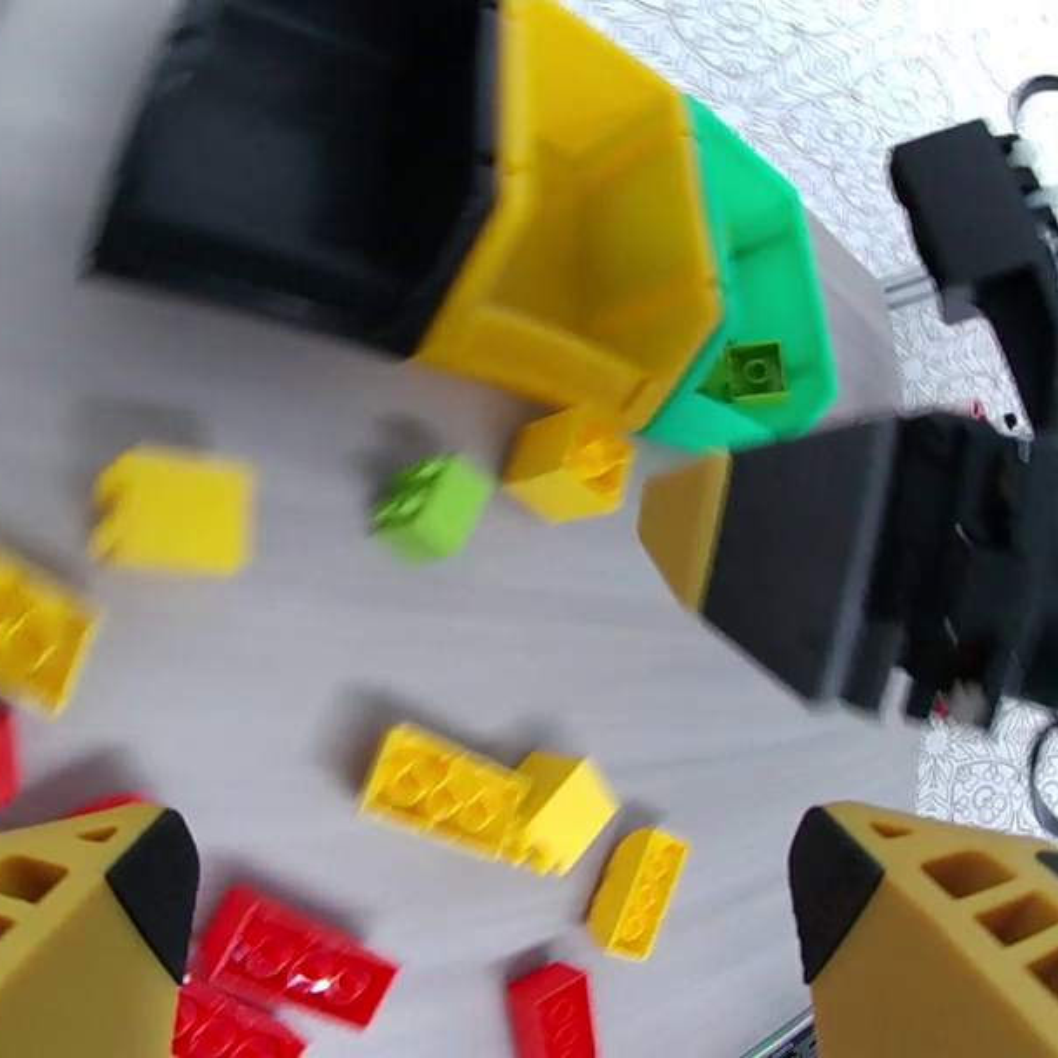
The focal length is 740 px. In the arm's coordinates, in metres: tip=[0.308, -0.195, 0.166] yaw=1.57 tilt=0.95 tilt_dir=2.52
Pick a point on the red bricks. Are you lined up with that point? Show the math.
Red bricks: pixel (289, 959)
Where the gripper would land if lowered straight down: (164, 761)
Offset right in the image: about 0.036 m
Offset up in the image: about -0.069 m
Image right, in the arm's axes = (cos(yaw), sin(yaw)) = (cos(1.57), sin(1.57)) = (0.001, 1.000)
Image up, in the arm's axes = (-sin(yaw), cos(yaw)) = (-1.000, 0.001)
Move = offset right * image right + offset up * image up = 0.036 * (0.001, 1.000) + (-0.069) * (-1.000, 0.001) = (0.069, 0.036) m
New position = tip + move = (0.308, -0.195) + (0.069, 0.036) = (0.377, -0.159) m
Distance to move = sqrt(0.069^2 + 0.036^2) = 0.078 m
Lined up (within 0.02 m)? 0.078 >= 0.02, so no
